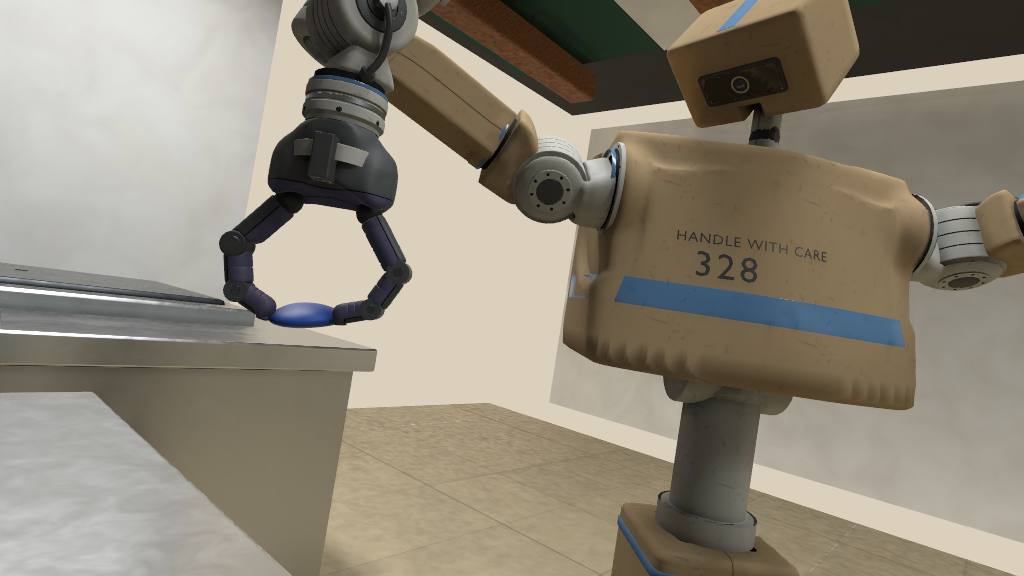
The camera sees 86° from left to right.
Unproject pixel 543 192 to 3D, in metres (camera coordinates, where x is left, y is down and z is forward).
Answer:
(-0.038, -0.116, 0.671)

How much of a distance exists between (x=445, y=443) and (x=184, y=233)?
2300mm

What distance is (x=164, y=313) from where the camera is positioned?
179.7cm

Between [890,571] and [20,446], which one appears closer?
[20,446]

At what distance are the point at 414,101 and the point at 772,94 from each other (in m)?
0.44

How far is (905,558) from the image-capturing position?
3.30m

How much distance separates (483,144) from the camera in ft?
2.12

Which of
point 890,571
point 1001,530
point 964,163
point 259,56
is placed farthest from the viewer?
point 964,163

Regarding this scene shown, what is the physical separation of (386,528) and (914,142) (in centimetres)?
518.2

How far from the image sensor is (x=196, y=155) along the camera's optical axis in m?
3.28

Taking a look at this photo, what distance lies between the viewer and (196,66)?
127.44 inches

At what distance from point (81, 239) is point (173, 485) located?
297.3 cm

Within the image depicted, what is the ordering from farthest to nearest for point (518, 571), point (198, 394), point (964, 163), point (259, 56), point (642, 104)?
point (642, 104), point (964, 163), point (259, 56), point (518, 571), point (198, 394)

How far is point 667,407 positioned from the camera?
5.91 meters

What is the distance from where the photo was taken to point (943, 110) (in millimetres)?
4661

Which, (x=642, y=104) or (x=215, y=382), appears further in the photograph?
(x=642, y=104)

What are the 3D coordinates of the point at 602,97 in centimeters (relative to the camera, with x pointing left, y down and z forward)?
(-101.1, -212.9, 617.9)

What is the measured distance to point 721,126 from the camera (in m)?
5.92

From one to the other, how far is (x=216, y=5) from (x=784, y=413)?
18.004ft

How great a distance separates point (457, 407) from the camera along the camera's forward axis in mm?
5709

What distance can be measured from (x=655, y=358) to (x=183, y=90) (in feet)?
11.52

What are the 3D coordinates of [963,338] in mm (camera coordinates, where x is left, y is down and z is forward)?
(-3581, 401, 4386)
